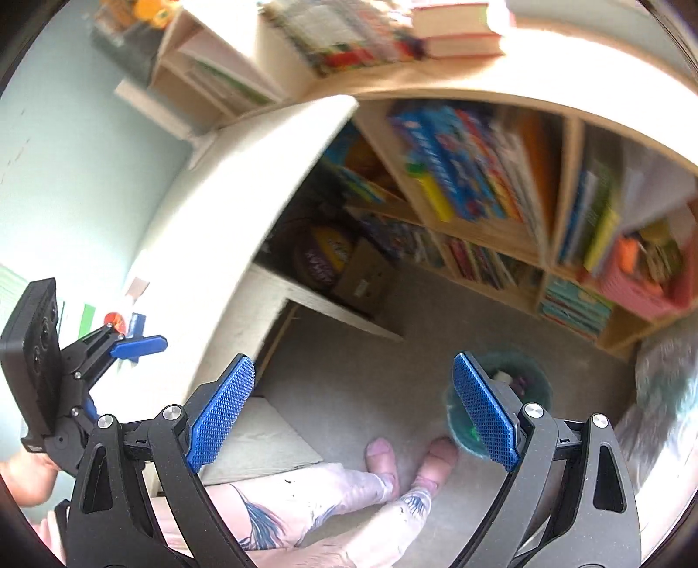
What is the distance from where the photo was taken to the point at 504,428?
0.063 metres

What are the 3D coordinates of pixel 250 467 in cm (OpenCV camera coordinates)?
(-31.2, 55.7, 63.5)

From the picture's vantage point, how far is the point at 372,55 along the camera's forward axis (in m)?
0.271

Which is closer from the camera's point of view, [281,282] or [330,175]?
[281,282]

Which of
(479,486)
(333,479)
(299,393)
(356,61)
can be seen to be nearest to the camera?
(356,61)

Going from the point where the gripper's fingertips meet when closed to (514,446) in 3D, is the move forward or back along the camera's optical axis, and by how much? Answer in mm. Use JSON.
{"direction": "back", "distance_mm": 73}

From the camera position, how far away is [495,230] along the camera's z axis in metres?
0.494

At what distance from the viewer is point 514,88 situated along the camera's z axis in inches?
6.44

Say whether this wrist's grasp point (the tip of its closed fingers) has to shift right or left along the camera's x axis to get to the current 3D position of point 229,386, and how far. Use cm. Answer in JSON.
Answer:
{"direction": "left", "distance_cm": 4.7}

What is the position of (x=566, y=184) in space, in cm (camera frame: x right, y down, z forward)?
(24.5, -11.5, 21.7)

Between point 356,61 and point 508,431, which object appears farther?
point 356,61

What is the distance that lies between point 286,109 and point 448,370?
0.825m

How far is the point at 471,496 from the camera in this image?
583 millimetres

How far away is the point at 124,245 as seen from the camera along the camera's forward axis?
0.616 meters

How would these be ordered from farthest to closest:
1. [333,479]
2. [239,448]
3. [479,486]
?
[239,448] > [479,486] > [333,479]

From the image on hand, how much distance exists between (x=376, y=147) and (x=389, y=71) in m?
0.138

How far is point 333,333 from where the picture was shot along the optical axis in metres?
1.067

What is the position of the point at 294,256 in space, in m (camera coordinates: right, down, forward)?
(-0.171, -0.084, 0.775)

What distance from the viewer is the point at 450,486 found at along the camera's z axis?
24.87 inches

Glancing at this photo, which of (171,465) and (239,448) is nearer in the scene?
(171,465)

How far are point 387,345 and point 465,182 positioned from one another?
645 millimetres

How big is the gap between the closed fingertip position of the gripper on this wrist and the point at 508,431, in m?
0.082

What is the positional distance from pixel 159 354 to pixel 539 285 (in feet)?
3.146

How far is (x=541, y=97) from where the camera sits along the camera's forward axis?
0.482 feet

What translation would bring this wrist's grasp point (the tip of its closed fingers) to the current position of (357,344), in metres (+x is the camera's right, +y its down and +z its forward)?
(0.019, 0.191, 0.868)

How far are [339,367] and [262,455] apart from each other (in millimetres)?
449

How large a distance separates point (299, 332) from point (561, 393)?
1.049 m
